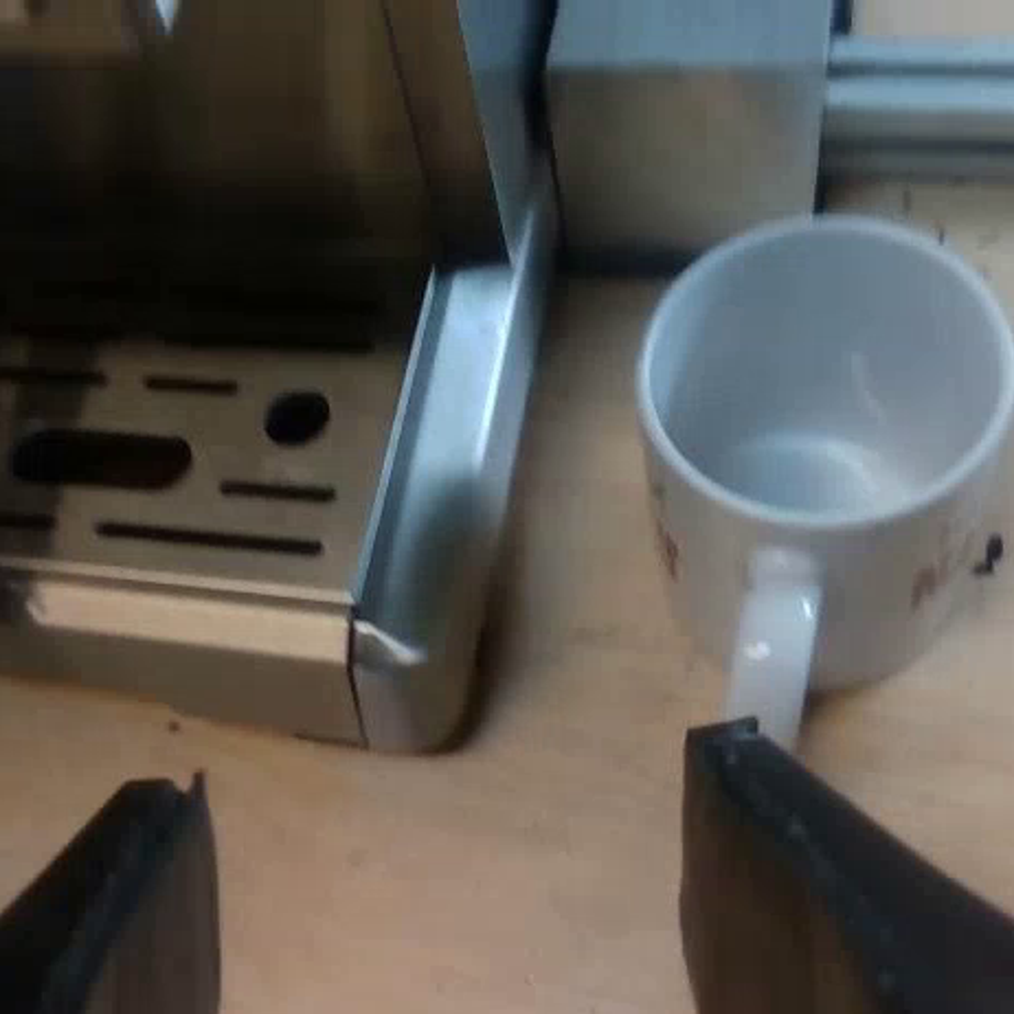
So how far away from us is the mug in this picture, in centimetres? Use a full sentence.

The depth of the mug is 38.1 cm.

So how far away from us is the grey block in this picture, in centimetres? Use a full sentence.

The depth of the grey block is 38.6 cm.

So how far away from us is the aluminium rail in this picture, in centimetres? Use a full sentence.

The depth of the aluminium rail is 40.3 cm.

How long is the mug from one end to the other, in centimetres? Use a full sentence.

The actual length of the mug is close to 12.5 cm.

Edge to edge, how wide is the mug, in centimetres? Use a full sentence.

To fit around the mug, the fingers should spread 7.8 cm.

